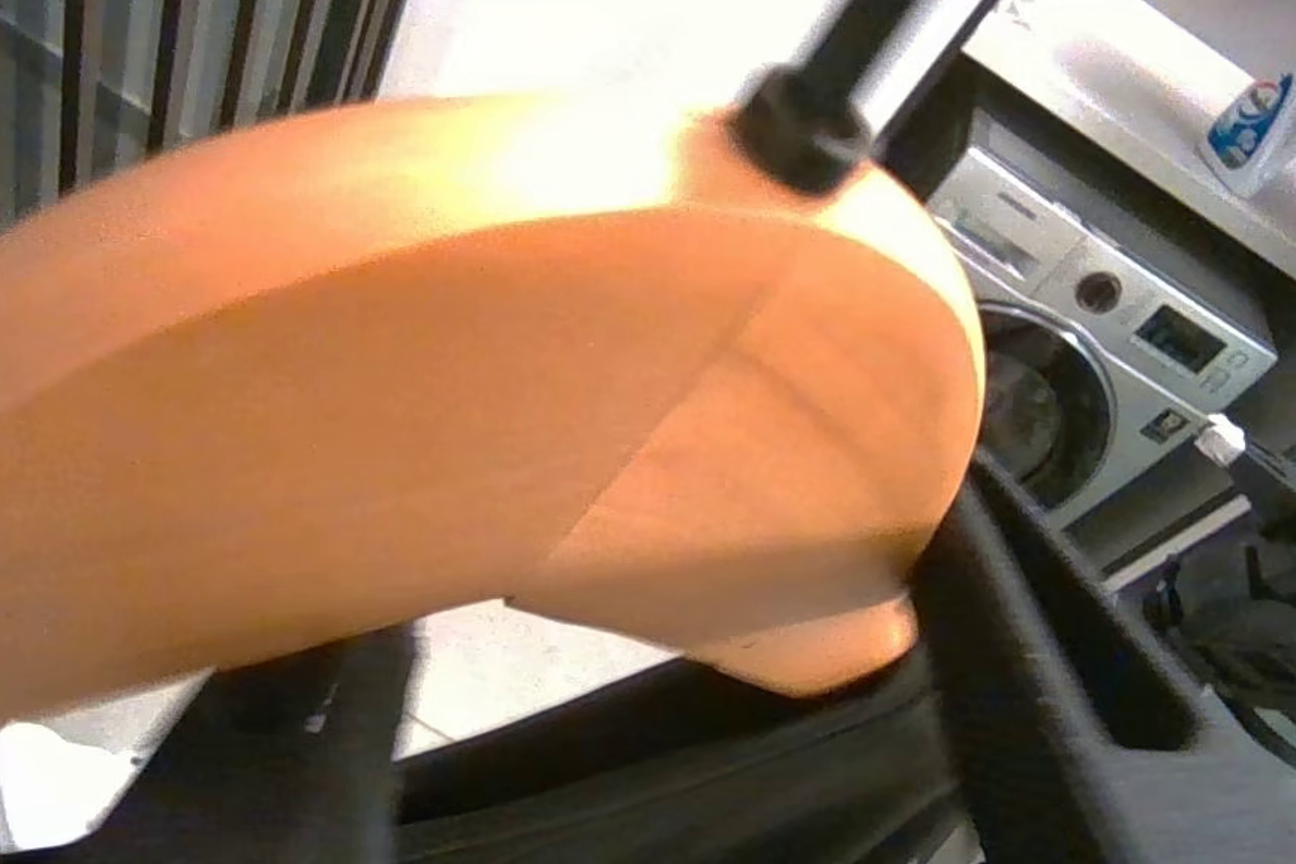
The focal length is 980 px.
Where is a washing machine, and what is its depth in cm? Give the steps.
Position in the image: (1130, 343)
Endpoints: (944, 172), (1183, 442)
Size in pixels = sqrt((1183 - 944)^2 + (442 - 172)^2) = 361 px
Physical size: about 54.4 cm
Depth = focal length * physical size / size in pixels = 980 * 54.4 / 361 = 147.7 cm
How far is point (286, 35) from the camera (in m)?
1.15
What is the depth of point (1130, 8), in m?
1.73
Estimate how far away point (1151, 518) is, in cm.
149.0
